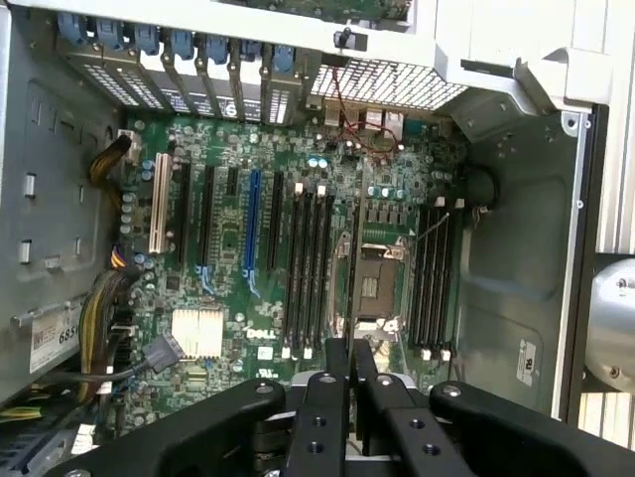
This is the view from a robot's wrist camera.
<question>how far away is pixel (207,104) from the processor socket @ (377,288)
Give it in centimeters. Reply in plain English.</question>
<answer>The distance of the processor socket @ (377,288) from pixel (207,104) is about 22.5 centimeters.</answer>
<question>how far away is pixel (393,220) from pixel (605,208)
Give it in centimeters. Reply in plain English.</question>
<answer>The distance of pixel (605,208) from pixel (393,220) is about 26.5 centimeters.</answer>
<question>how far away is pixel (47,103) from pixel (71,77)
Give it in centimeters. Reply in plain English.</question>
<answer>The distance of pixel (71,77) from pixel (47,103) is about 3.6 centimeters.</answer>
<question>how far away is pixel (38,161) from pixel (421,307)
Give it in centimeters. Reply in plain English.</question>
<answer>The distance of pixel (421,307) from pixel (38,161) is about 33.2 centimeters.</answer>
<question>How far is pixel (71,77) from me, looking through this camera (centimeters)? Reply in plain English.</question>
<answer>The distance between the lens and pixel (71,77) is 25.5 centimeters.</answer>
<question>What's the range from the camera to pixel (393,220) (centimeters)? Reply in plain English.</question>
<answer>Seen from the camera, pixel (393,220) lies at a depth of 37.8 centimeters.</answer>
